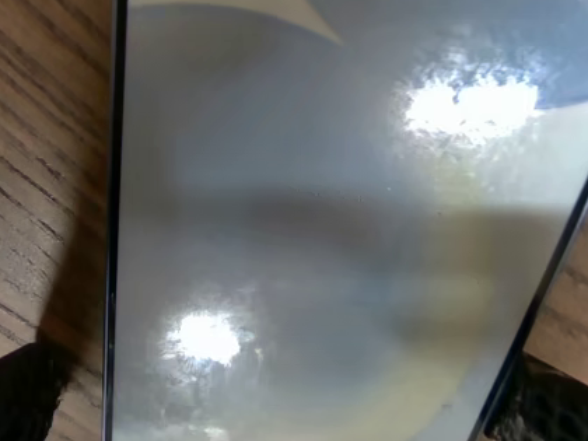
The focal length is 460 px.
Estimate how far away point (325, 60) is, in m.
0.073
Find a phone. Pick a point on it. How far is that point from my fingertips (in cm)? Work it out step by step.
Where the fingertips would meet: at (274, 370), depth ≈ 9.5 cm
Phone: at (375, 102), depth ≈ 7.5 cm
Ahead = object depth − fingertip depth = 7.5 − 9.5 = -2.0 cm
Right of the fingertips ≈ 1.7 cm
Down from the fingertips ≈ -5.1 cm
Distance = √(ahead² + right² + down²) = √((-2.0)² + 1.7² + (-5.1)²) = 5.7 cm
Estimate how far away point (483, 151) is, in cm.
7.7
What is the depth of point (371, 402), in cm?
10.0
